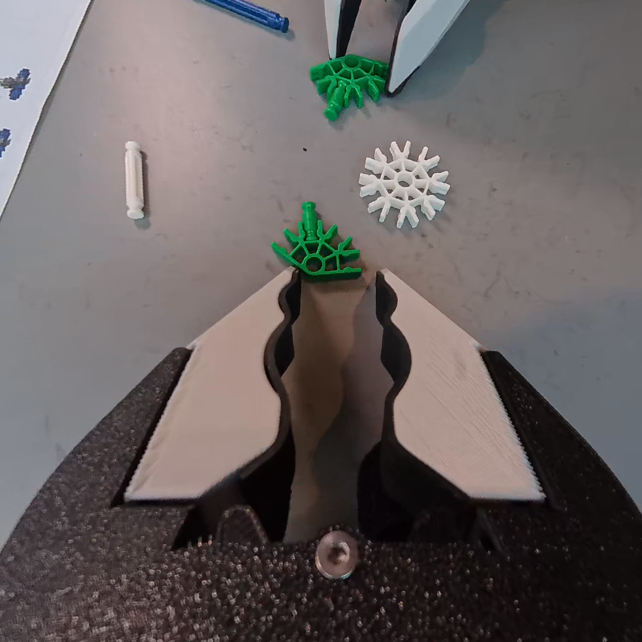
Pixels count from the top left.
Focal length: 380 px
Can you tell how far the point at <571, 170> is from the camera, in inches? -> 6.4
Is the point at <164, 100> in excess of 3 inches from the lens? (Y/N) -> Y
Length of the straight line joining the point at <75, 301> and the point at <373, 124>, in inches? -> 5.8
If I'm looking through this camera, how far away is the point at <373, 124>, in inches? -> 6.7
